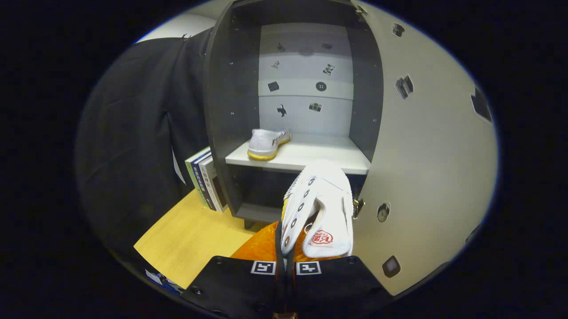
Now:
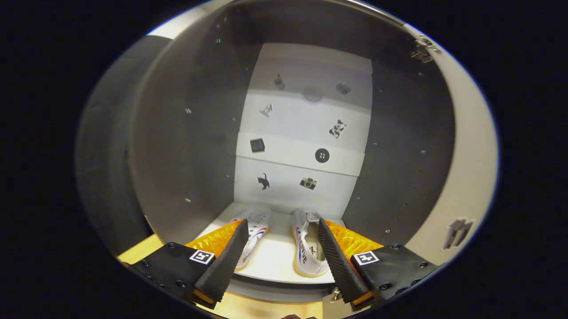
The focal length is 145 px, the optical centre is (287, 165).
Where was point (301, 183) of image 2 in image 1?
[310, 107]
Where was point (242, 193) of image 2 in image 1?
[266, 122]
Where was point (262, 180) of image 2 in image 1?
[280, 109]
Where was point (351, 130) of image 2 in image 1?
[339, 69]
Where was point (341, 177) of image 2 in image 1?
[340, 101]
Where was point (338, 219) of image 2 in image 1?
[345, 137]
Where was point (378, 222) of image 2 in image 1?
[367, 119]
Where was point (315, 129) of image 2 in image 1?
[312, 71]
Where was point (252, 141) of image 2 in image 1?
[269, 85]
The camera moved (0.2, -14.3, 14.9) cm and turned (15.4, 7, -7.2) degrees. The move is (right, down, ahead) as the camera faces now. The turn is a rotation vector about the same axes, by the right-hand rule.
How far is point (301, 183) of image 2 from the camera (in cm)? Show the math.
Match in image 1: (310, 107)
Lens distortion: too large to triangulate
Estimated depth ≈ 38.2 cm
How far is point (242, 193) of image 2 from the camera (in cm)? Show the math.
Match in image 1: (266, 122)
Lens distortion: too large to triangulate
Estimated depth ≈ 40.8 cm
